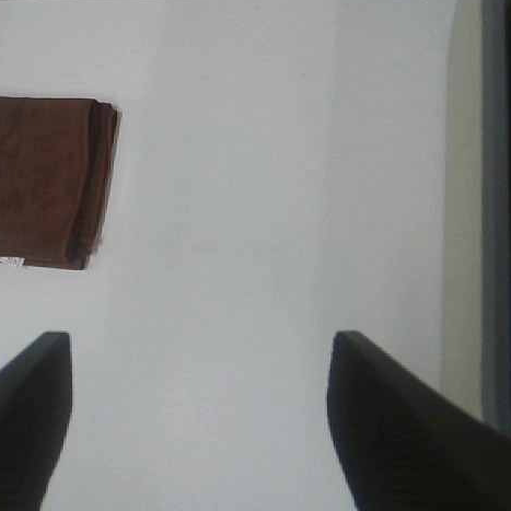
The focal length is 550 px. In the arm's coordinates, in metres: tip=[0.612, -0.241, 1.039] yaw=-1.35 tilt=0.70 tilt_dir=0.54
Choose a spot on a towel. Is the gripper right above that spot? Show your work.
Towel: pixel (15, 182)
Where the gripper would land: (295, 387)
Offset right in the picture ~ -0.233 m
Offset up in the picture ~ 0.174 m
Picture right, in the arm's axes = (cos(yaw), sin(yaw)) = (cos(-1.35), sin(-1.35)) = (0.219, -0.976)
Picture up, in the arm's axes = (-sin(yaw), cos(yaw)) = (0.976, 0.219)
Move = offset right * picture right + offset up * picture up = -0.233 * (0.219, -0.976) + 0.174 * (0.976, 0.219) = (0.119, 0.266) m
Goal = tip + move = (0.612, -0.241) + (0.119, 0.266) = (0.731, 0.025) m
Length of the move = sqrt(0.119**2 + 0.266**2) = 0.291 m
Lined up (within 0.02 m)? 0.291 >= 0.02, so no
